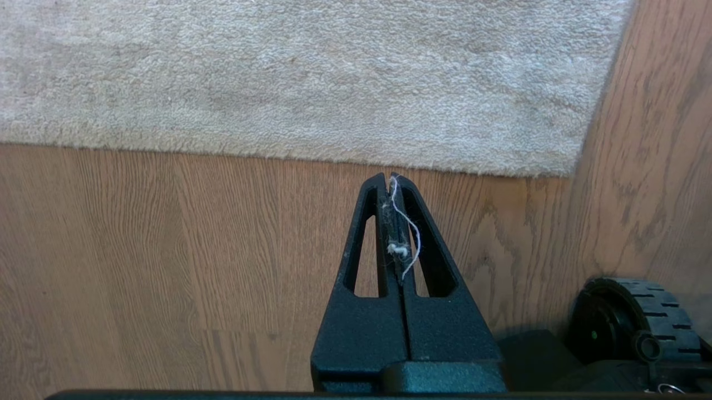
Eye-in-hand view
Q1. How far into the scene is the spot at pixel (557, 343), counting from the camera?
1. 90.1 cm
2. 48.9 cm
3. 166.0 cm
A1. 2.

Q2. Give the range difference of the spot at pixel (130, 309) relative to the spot at pixel (598, 249).
1. 3.9 cm
2. 7.5 cm
A2. 2.

Q3. Find the depth of the spot at pixel (455, 185).
1. 30.5 cm
2. 66.0 cm
3. 20.7 cm
4. 44.9 cm
A3. 4.

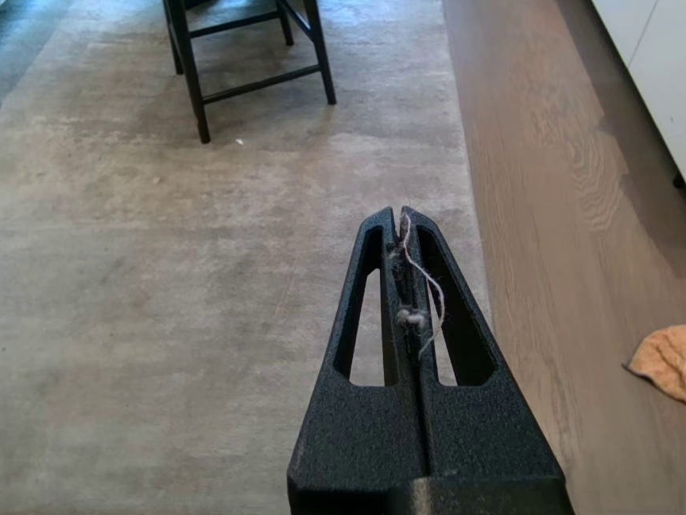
Q4. How far into the scene is the spot at pixel (518, 100), counting from the camera?
1. 78.5 cm
2. 39.7 cm
3. 155.0 cm
4. 20.1 cm
A4. 3.

Q5. Give the range difference of the spot at pixel (91, 326) relative to the spot at pixel (583, 493).
1. 25.4 cm
2. 15.4 cm
3. 9.3 cm
4. 41.9 cm
A5. 1.

Q6. Find the depth of the spot at pixel (170, 372).
1. 185.7 cm
2. 107.5 cm
A6. 2.

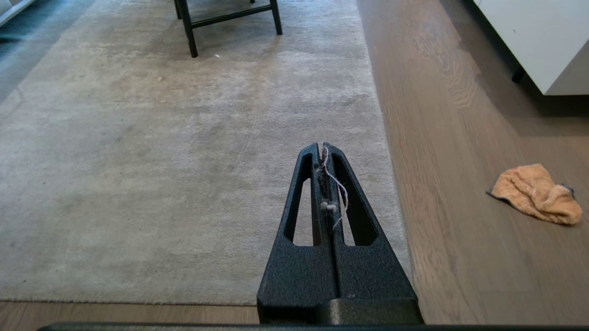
Q7. How far into the scene is the spot at pixel (543, 177), counting from the camera?
1. 156.0 cm
2. 44.9 cm
3. 291.0 cm
4. 83.7 cm
A7. 4.

Q8. Give the range difference of the spot at pixel (53, 29) relative to the spot at pixel (437, 47).
1. 19.6 cm
2. 34.4 cm
A8. 1.

Q9. Find the depth of the spot at pixel (424, 147).
1. 94.0 cm
2. 150.7 cm
3. 387.7 cm
4. 241.7 cm
A9. 1.

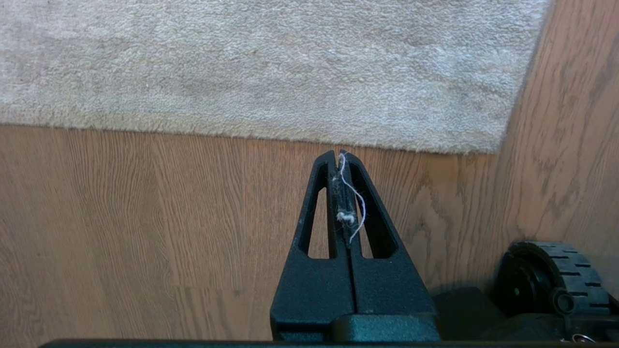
Q10. How far into the scene is the spot at pixel (290, 79), counting from the camera?
1. 24.6 cm
2. 63.6 cm
3. 102.4 cm
4. 39.5 cm
A10. 4.

Q11. Find the depth of the spot at pixel (590, 323).
1. 74.6 cm
2. 155.2 cm
3. 35.9 cm
4. 17.2 cm
A11. 3.

